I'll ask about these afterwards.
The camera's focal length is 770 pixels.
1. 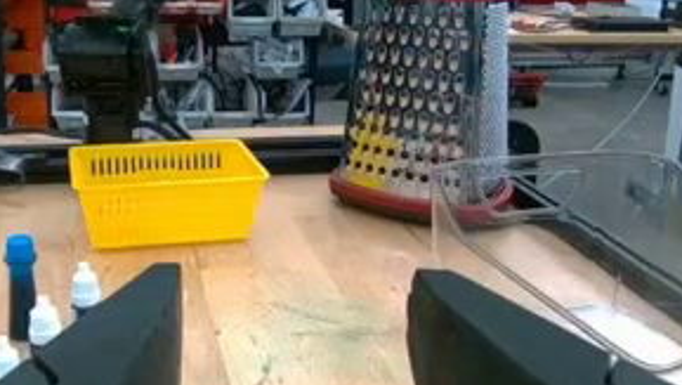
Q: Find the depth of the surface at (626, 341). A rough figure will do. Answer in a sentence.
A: The surface at (626, 341) appears at a camera distance of 51 centimeters.
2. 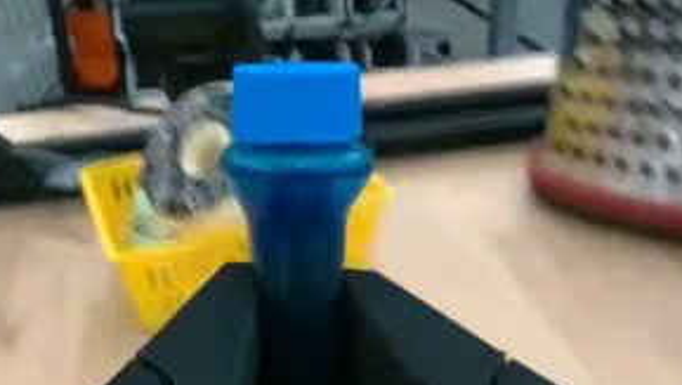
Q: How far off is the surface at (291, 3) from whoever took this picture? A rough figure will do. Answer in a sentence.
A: From where the picture was taken, the surface at (291, 3) is about 213 centimeters away.
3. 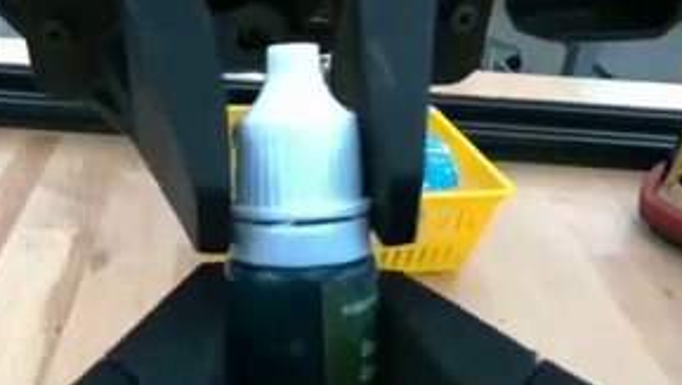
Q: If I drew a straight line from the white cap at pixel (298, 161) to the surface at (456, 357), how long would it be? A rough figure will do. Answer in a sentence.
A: The distance separating the white cap at pixel (298, 161) and the surface at (456, 357) is roughly 3 centimeters.
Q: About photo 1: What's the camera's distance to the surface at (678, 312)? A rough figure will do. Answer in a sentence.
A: Seen from the camera, the surface at (678, 312) lies at a depth of 54 centimeters.
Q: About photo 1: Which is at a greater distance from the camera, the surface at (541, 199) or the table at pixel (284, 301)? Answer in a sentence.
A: Between the surface at (541, 199) and the table at pixel (284, 301), the object deeper in the scene is the surface at (541, 199).
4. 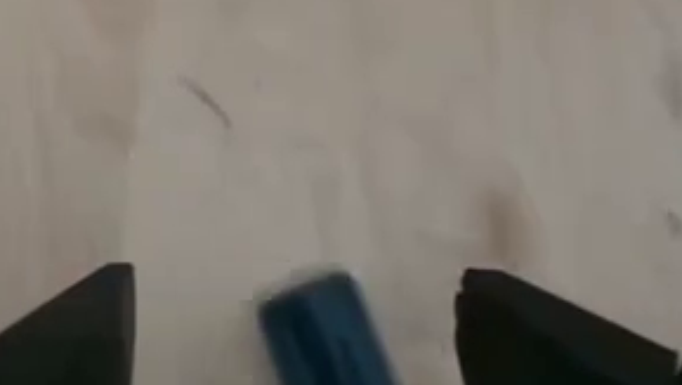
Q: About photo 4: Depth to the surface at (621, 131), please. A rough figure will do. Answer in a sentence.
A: The surface at (621, 131) sits 16 centimeters from the camera.
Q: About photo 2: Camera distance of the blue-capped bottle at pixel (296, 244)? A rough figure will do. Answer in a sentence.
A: The z-distance from the camera to the blue-capped bottle at pixel (296, 244) is 9 centimeters.
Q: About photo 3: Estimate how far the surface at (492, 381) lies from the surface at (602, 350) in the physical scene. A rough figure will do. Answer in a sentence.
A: The distance separating the surface at (602, 350) and the surface at (492, 381) is roughly 34 centimeters.
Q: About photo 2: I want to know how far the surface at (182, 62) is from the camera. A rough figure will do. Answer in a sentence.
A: The estimated depth of the surface at (182, 62) from the camera is 52 centimeters.
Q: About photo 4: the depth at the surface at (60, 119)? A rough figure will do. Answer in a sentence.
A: The camera sees the surface at (60, 119) at a depth of 15 centimeters.
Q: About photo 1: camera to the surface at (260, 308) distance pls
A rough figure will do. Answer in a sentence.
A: From the lens, the surface at (260, 308) is about 51 centimeters away.
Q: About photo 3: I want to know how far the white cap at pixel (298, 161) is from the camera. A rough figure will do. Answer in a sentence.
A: The distance between the lens and the white cap at pixel (298, 161) is 9 centimeters.
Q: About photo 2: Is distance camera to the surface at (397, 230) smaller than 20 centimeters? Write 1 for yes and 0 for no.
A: 0
